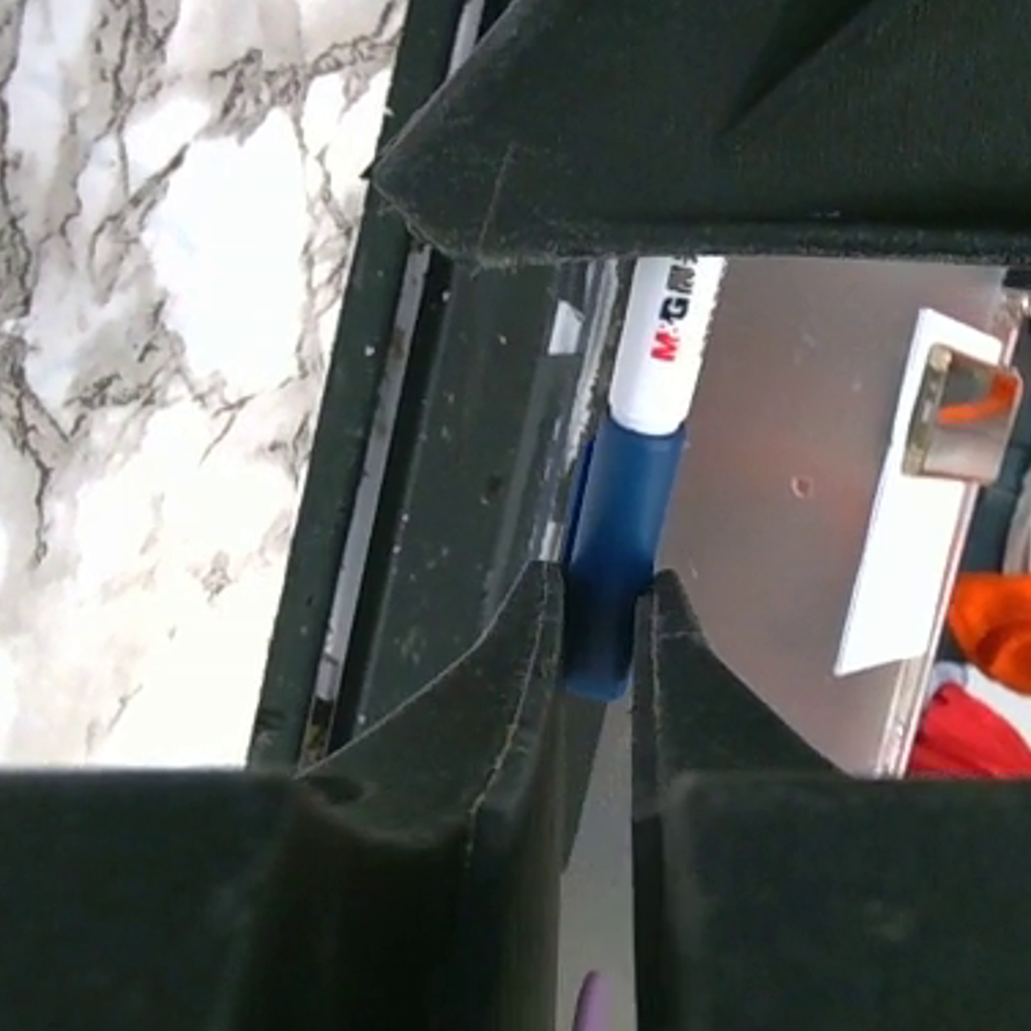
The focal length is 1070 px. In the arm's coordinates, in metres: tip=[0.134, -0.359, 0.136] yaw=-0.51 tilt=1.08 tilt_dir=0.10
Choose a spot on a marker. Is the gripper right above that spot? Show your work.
Marker: pixel (627, 474)
Going straight down, the gripper lands at: (122, 439)
Error right in the picture ≈ -0.008 m (measured parallel to the ground, though from here the point appears right of the landing spot)
Error up in the picture ≈ 0.021 m (measured parallel to the ground, though from here the point appears below the landing spot)
Picture right, in the arm's axes = (cos(yaw), sin(yaw)) = (cos(-0.51), sin(-0.51)) = (0.873, -0.488)
Picture up, in the arm's axes = (-sin(yaw), cos(yaw)) = (0.488, 0.873)
Move = error right · picture right + error up · picture up = -0.008 · (0.873, -0.488) + 0.021 · (0.488, 0.873) = (0.003, 0.022) m
Goal = tip + move = (0.134, -0.359) + (0.003, 0.022) = (0.137, -0.337) m
Distance to move = √(0.003² + 0.022²) = 0.022 m
Lined up (within 0.02 m)? 0.022 ≥ 0.02, so no
